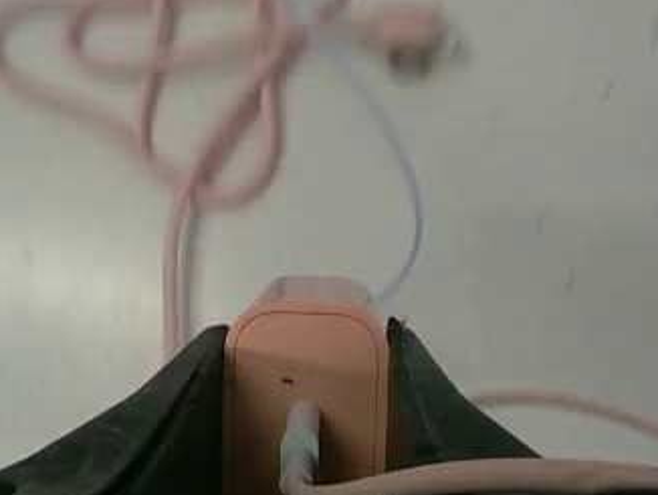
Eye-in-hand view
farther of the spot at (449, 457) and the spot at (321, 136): spot at (321, 136)
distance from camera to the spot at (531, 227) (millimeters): 434
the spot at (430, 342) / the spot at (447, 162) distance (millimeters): 100
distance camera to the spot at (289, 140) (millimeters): 444
